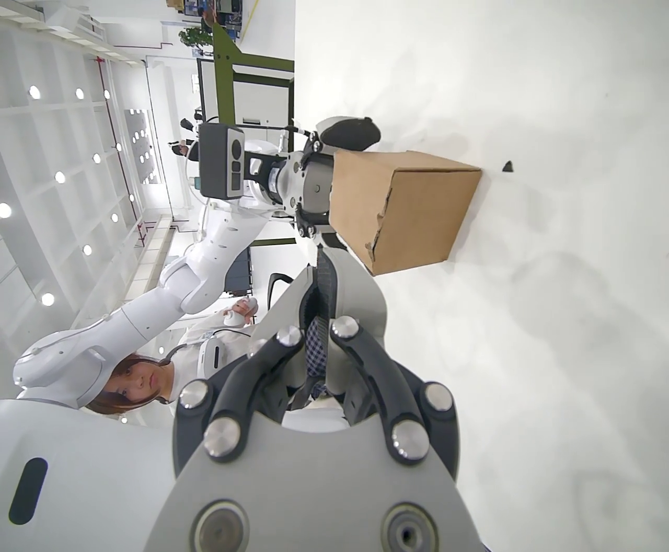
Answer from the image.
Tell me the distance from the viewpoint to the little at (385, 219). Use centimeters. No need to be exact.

Maybe 17 cm.

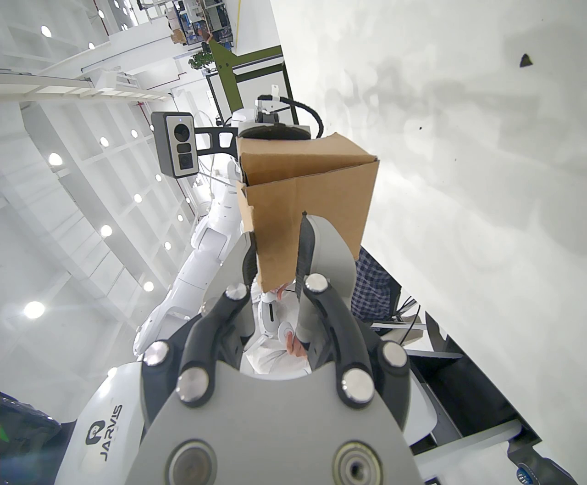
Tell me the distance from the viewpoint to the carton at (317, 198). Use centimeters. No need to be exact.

Maybe 15 cm.

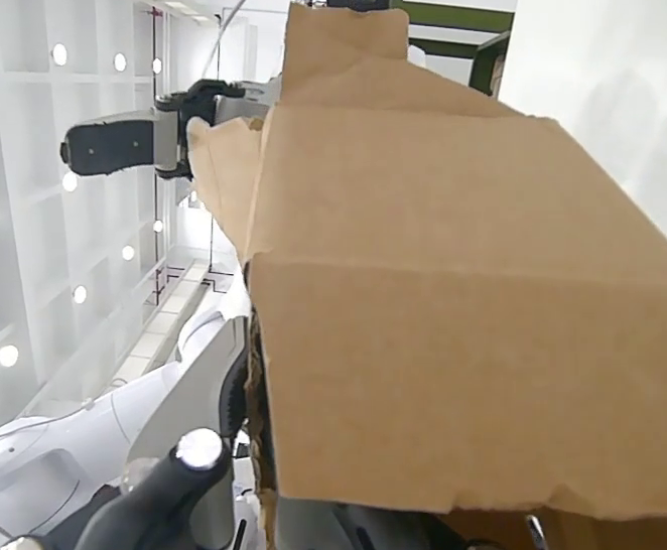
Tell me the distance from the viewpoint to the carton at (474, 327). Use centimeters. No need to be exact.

Maybe 7 cm.

